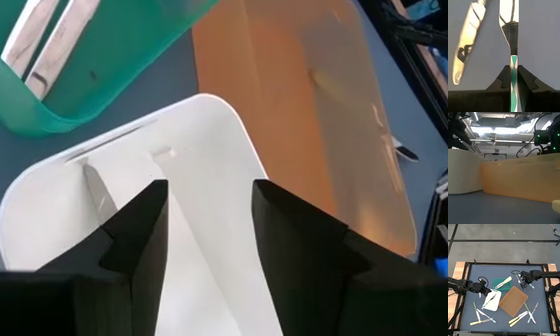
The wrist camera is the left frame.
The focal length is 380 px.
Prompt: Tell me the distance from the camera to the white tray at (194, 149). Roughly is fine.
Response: 0.23 m

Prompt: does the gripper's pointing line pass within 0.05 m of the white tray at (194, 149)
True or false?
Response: true

